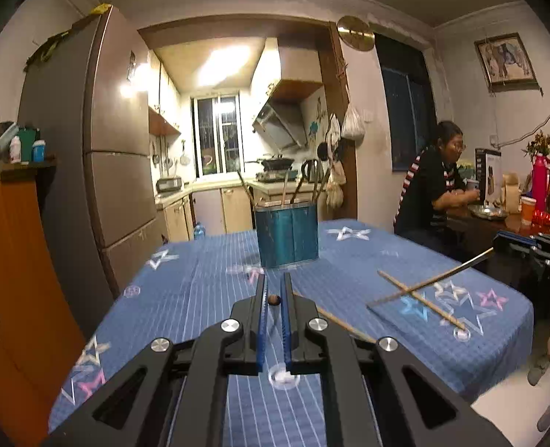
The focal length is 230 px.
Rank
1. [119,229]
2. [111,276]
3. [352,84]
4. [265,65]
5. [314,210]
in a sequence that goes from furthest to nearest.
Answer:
[265,65] > [352,84] > [119,229] > [111,276] > [314,210]

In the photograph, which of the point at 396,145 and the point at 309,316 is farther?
the point at 396,145

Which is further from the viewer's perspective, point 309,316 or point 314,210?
point 314,210

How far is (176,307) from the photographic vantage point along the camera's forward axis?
373mm

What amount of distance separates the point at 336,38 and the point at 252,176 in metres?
2.323

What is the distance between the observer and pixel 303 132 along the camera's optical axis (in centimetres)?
224.5

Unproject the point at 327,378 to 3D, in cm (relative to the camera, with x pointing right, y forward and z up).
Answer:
(1.5, 5.3, -4.5)

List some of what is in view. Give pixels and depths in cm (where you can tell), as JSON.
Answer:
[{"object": "cloth", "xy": [408, 330], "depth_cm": 25.2}, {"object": "square teal utensil holder", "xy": [286, 238], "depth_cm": 50.4}, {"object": "thin round wooden chopstick", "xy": [274, 299]}]

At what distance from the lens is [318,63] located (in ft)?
5.013

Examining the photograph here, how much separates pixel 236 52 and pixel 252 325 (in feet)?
8.981

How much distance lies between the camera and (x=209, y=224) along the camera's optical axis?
307.2 cm

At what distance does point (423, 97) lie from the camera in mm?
1626

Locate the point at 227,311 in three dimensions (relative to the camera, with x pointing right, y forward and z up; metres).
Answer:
(-0.081, 0.360, -0.150)

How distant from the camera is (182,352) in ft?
0.209

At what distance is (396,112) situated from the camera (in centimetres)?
154.1

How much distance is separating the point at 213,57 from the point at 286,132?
1.271m

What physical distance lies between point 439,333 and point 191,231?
259.1 centimetres

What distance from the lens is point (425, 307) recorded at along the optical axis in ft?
0.948
